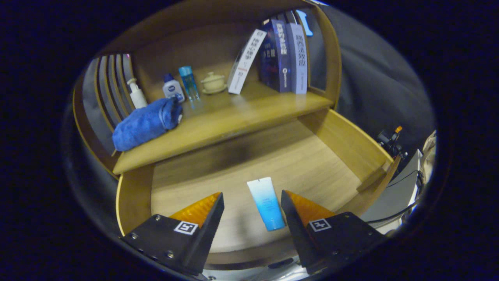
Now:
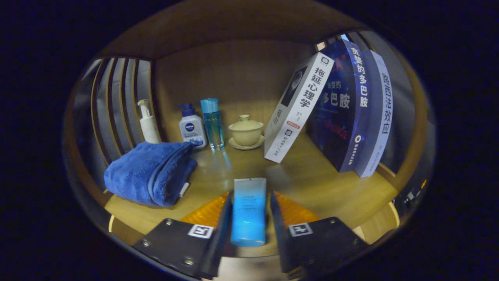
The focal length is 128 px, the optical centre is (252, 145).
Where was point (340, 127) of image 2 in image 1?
[273, 67]
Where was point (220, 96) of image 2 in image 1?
[191, 65]
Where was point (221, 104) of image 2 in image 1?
[193, 70]
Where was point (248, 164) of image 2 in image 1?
[218, 101]
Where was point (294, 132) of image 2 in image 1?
[244, 73]
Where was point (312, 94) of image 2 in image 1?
[251, 52]
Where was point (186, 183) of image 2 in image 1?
[180, 115]
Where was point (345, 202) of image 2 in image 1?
[285, 103]
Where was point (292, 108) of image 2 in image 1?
[240, 61]
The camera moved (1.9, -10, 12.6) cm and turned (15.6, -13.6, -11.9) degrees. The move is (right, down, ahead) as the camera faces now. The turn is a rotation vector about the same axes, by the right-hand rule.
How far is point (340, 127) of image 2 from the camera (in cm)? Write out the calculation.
Match in image 1: (273, 67)
Lens distortion: too large to triangulate
Depth by eye ~ 17.9 cm
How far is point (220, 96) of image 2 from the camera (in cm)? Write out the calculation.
Match in image 1: (191, 65)
Lens distortion: too large to triangulate
Depth by eye ~ 31.8 cm
